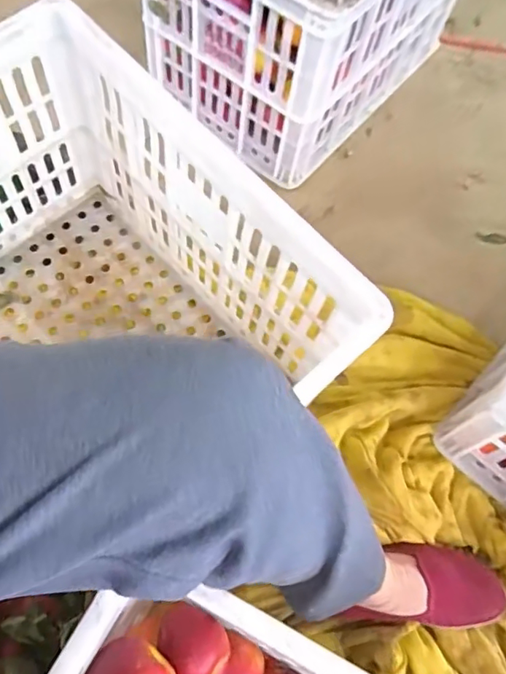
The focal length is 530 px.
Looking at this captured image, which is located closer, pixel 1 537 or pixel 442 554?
pixel 1 537

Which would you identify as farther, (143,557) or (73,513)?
(143,557)

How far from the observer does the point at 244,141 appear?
93.6cm

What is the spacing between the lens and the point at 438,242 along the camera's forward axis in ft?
3.049

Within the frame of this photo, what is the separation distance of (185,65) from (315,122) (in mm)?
251

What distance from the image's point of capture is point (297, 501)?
319 millimetres

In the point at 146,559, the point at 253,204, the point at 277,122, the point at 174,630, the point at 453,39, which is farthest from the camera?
the point at 453,39

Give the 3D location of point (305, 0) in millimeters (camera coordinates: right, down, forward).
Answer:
(59, -400, 685)

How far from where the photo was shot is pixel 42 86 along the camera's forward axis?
647mm

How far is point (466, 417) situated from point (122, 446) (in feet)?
1.762

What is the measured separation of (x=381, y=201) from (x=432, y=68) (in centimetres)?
35.4

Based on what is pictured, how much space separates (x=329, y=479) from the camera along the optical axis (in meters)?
0.347

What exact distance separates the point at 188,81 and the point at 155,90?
1.314 ft

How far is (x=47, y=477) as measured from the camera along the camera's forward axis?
0.264 meters

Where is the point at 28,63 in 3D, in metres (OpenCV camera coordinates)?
(-0.259, -0.308, 0.612)

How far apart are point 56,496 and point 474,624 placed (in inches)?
22.54

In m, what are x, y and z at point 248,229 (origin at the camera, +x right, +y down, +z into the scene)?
(-0.007, -0.109, 0.567)

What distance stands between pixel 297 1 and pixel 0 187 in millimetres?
440

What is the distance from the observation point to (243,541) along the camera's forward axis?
11.23 inches

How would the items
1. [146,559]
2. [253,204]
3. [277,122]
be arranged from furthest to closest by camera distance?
[277,122] → [253,204] → [146,559]

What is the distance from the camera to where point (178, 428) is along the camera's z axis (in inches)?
10.09

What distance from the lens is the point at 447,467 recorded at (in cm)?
70.1

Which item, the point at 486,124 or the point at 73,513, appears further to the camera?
the point at 486,124
